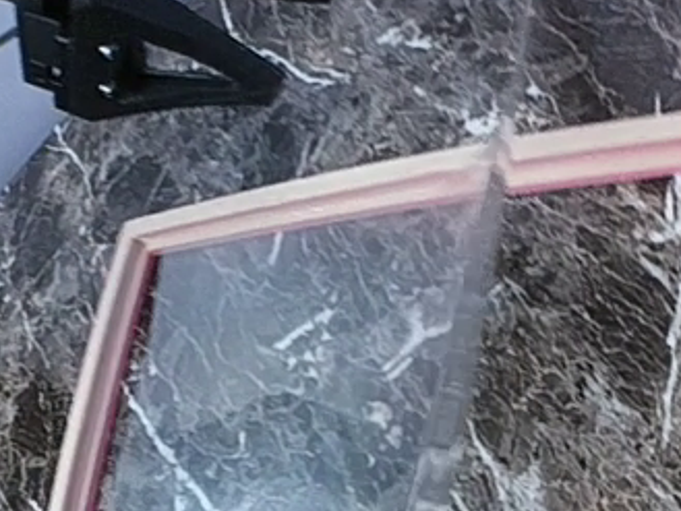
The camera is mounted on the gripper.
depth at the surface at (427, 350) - 0.325 metres
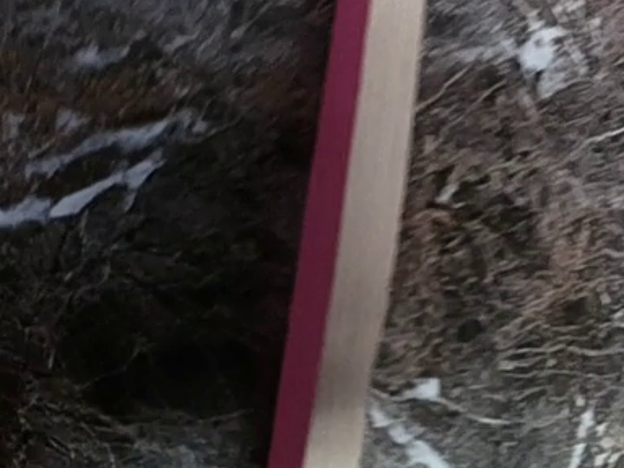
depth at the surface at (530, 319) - 0.164 metres
